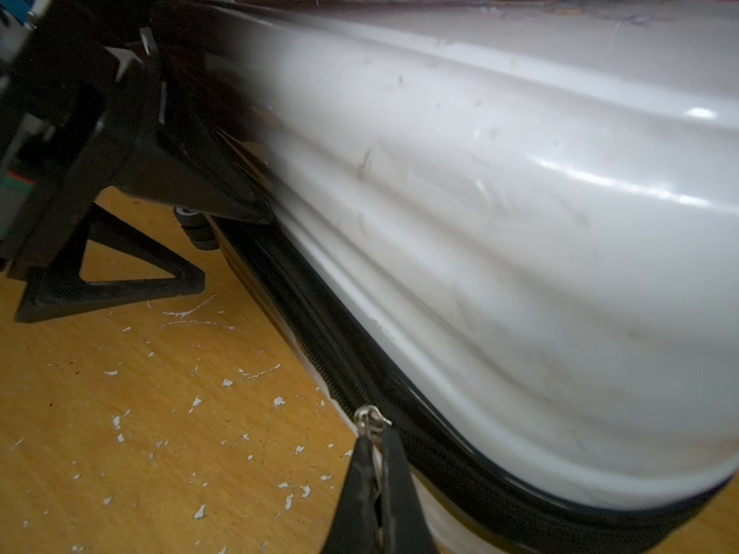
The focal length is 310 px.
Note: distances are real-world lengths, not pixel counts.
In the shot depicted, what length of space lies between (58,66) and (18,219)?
5.4cm

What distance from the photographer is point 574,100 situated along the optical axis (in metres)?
0.057

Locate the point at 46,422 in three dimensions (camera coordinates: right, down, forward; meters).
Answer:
(-0.260, 0.109, 0.244)

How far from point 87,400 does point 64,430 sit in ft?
0.076

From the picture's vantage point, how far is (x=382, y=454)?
75mm

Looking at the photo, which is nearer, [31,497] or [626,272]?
[626,272]

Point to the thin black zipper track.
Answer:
(331, 345)

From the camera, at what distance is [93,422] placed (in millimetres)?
244

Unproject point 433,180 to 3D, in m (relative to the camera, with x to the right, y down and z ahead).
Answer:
(0.014, -0.020, 0.070)

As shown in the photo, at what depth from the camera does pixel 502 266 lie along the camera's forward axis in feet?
0.213

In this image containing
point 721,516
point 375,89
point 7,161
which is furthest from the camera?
point 721,516

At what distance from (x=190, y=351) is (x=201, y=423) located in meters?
0.071

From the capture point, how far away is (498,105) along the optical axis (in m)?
0.062

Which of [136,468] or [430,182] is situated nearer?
[430,182]

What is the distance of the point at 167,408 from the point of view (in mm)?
252

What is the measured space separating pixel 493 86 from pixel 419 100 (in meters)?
0.016

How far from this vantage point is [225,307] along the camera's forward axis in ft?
1.065

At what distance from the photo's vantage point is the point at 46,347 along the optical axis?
0.949 feet
